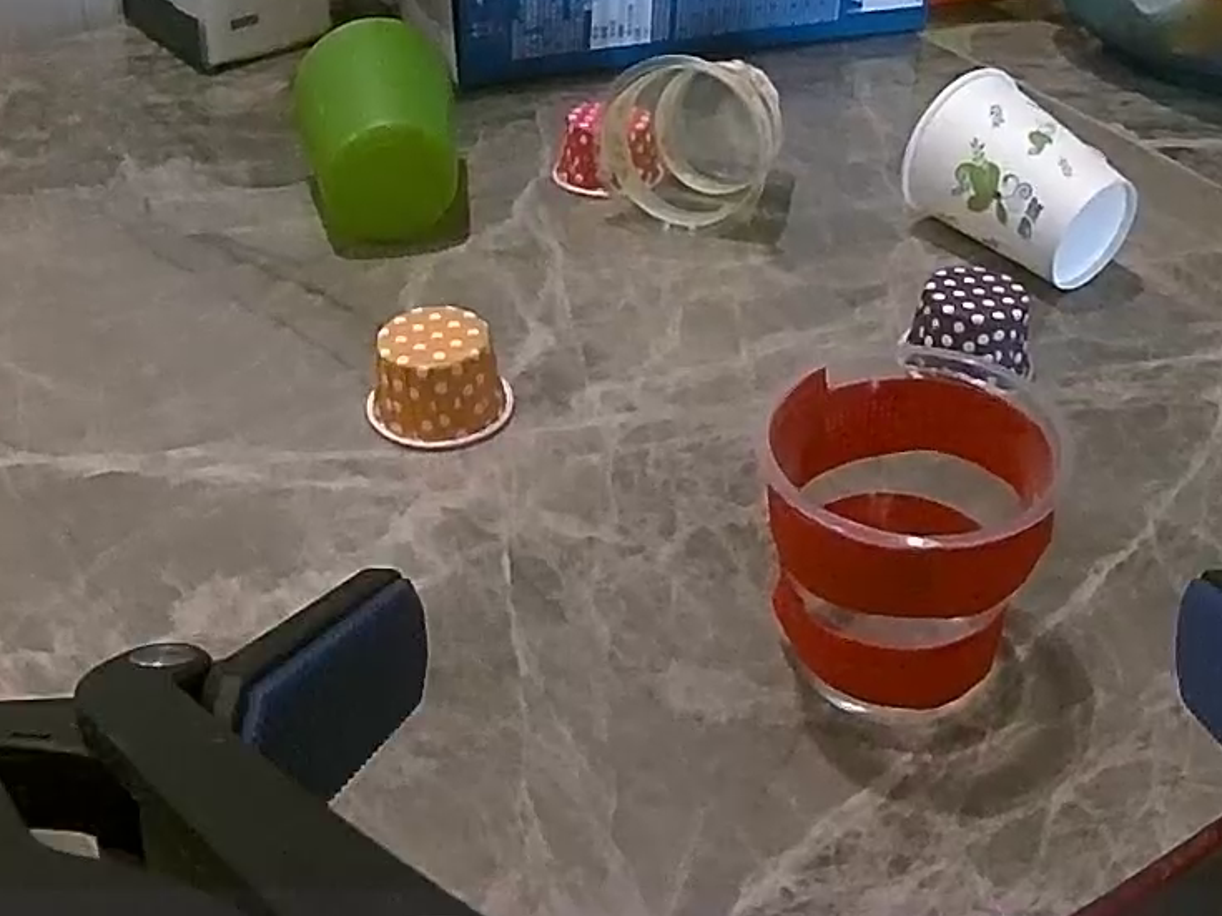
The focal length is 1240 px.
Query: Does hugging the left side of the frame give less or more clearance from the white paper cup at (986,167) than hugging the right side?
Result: more
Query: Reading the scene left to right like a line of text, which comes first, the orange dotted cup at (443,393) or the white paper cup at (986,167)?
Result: the orange dotted cup
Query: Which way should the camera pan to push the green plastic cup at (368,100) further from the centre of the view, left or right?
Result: right
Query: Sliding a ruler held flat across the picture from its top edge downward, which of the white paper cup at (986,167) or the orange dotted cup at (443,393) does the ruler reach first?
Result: the white paper cup
